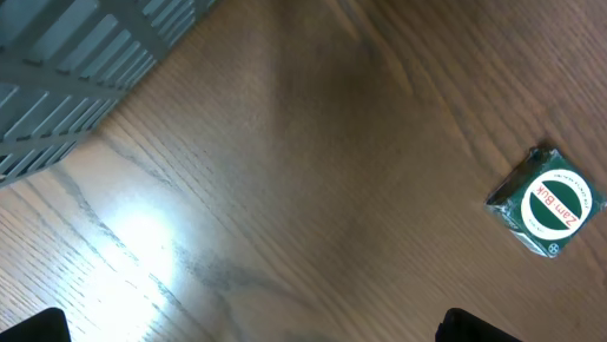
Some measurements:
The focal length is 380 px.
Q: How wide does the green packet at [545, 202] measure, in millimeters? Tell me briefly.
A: The physical width of the green packet at [545, 202] comes out to 66 mm.
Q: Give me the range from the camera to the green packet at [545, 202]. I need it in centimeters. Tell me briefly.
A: From the viewpoint of this photo, the green packet at [545, 202] is 30.1 cm away.
